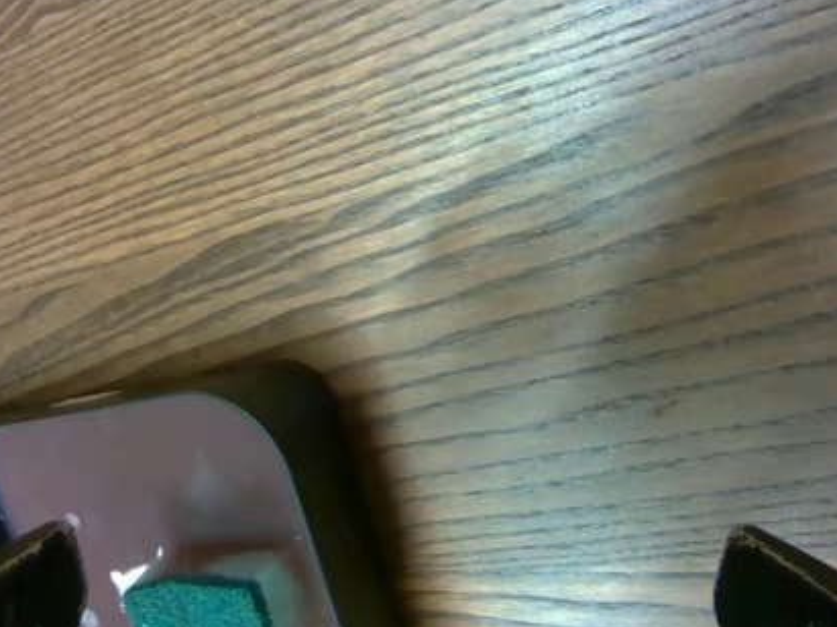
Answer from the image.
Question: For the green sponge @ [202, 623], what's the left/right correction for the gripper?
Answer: 6.2 cm left

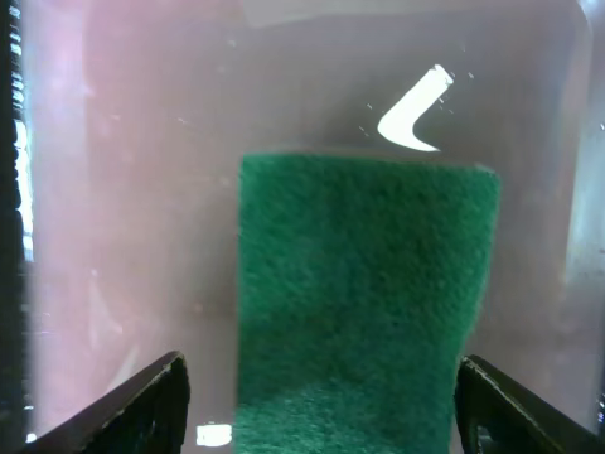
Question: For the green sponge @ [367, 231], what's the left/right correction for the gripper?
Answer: 1.0 cm right

